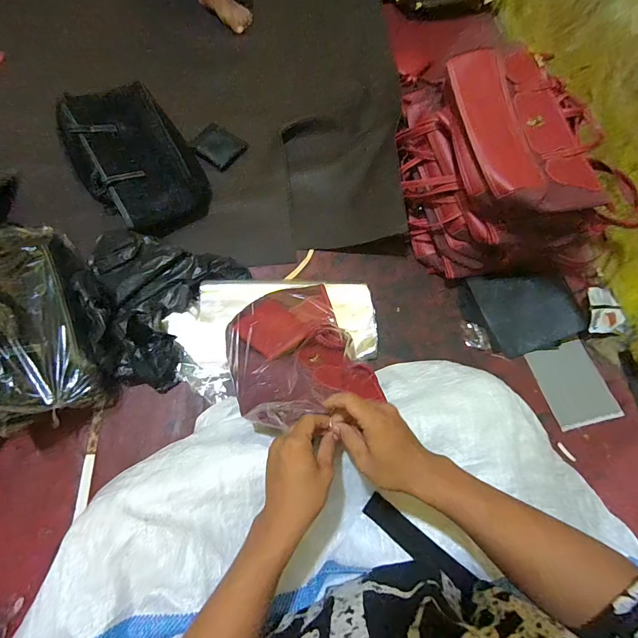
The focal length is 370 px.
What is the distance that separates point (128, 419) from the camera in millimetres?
676

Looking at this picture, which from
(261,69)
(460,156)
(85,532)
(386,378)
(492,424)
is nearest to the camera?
(85,532)

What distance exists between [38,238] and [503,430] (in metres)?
0.911

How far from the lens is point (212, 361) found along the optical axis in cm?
73.8

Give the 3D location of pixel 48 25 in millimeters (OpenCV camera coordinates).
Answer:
(-1104, -1197, 1410)

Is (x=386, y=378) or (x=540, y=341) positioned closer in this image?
(x=386, y=378)

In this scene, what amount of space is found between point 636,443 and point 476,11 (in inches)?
57.42

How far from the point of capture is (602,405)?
2.550ft

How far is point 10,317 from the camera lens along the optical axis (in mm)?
620

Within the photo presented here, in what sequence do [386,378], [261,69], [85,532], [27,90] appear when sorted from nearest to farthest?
[85,532] → [386,378] → [261,69] → [27,90]

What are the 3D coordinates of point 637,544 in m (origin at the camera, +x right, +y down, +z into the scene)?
(0.495, 0.352, 0.615)

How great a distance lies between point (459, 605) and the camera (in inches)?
15.34

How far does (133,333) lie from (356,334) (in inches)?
17.22

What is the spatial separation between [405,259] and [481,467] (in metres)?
0.487

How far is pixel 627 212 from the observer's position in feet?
2.431

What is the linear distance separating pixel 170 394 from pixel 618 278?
983 millimetres

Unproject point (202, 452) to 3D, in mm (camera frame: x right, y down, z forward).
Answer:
(-160, 182, 500)

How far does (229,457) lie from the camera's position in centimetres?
49.3

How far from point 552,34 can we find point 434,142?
0.602m

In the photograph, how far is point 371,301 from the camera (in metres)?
0.805

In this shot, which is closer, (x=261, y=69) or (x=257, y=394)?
(x=257, y=394)

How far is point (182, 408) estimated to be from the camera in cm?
71.0

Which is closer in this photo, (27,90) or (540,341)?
(540,341)
